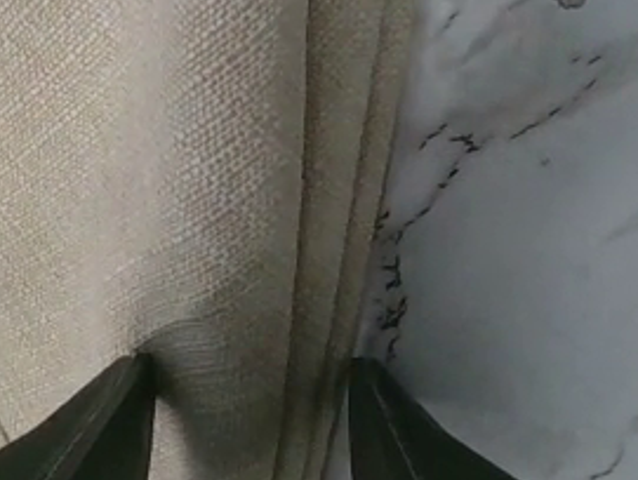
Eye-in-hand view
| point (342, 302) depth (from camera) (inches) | 5.6 |
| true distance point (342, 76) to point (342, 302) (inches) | 1.4 |
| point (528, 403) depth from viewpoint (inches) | 5.6 |
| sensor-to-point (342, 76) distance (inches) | 4.9 |
